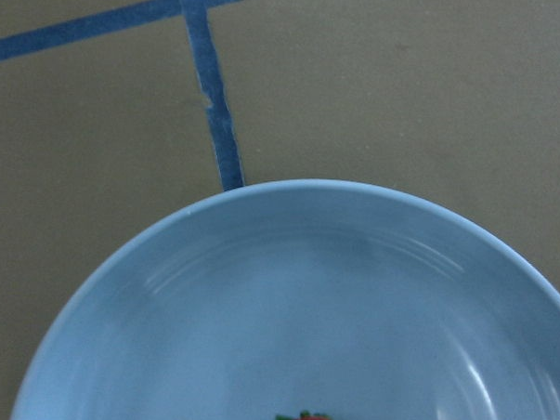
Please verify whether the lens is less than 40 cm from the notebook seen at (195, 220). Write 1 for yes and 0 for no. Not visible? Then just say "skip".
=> skip
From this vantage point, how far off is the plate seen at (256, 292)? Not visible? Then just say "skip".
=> 15.9 cm
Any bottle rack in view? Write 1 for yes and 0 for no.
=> 0
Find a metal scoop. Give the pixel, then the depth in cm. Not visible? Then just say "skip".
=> skip
